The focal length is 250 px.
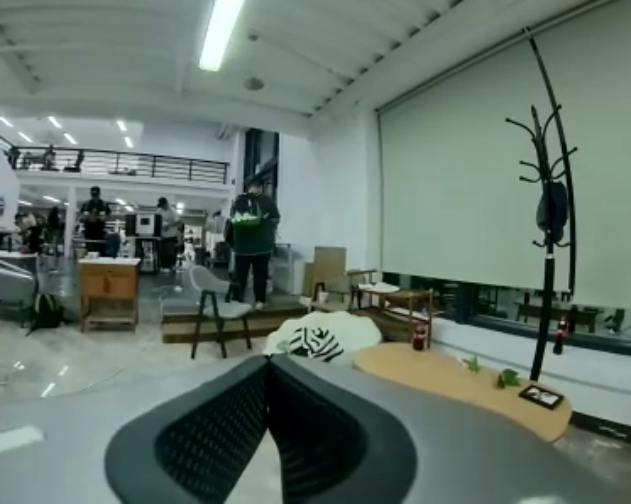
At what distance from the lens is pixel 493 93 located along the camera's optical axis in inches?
63.38

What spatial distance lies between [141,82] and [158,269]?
3.570 metres

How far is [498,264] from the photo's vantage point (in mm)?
1746

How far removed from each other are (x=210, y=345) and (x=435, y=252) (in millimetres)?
2217

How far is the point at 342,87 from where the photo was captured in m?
2.650

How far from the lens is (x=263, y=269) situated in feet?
9.895

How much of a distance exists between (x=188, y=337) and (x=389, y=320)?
1837 millimetres

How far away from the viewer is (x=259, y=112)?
300.0 cm

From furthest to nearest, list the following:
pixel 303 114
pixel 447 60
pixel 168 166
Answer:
pixel 168 166, pixel 303 114, pixel 447 60

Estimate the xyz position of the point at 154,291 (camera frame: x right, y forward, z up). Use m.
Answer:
(-2.348, 3.307, -0.637)

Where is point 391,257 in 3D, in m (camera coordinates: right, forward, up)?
(0.789, 2.655, -0.066)

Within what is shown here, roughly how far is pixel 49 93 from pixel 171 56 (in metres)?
1.719

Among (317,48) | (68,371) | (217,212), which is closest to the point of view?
(68,371)

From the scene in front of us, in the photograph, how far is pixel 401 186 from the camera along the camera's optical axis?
250.9 cm

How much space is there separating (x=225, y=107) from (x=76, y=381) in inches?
126.26

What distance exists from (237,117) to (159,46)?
1.308 meters

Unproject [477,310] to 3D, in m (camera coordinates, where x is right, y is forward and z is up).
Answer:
(1.394, 2.063, -0.510)

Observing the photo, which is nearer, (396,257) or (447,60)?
(447,60)

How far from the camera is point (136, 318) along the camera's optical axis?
2300 millimetres

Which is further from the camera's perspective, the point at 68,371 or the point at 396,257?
the point at 396,257

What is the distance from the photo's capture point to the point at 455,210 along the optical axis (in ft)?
6.654

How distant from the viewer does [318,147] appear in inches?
133.58

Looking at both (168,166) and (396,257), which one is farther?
(168,166)
